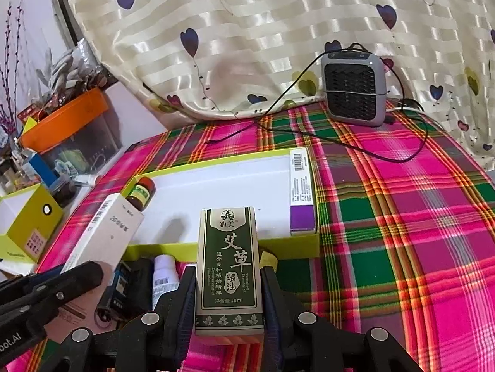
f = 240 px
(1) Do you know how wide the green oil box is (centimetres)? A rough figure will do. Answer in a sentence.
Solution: The width across the green oil box works out to 3 centimetres.
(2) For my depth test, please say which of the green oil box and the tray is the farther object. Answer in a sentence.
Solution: Of the green oil box and the tray, the more distant from the viewpoint is the tray.
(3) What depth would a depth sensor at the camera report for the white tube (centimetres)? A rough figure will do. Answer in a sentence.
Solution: The white tube appears at a camera distance of 22 centimetres.
